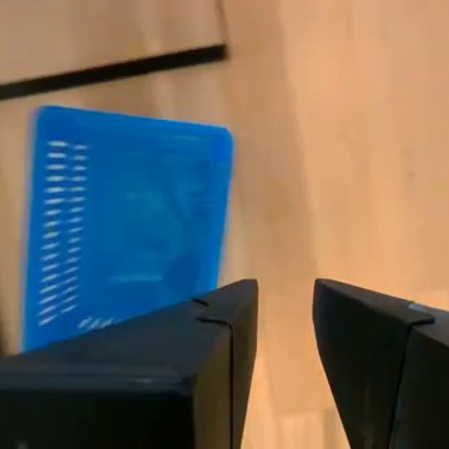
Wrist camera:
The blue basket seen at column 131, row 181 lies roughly 8 in from the fingertips.
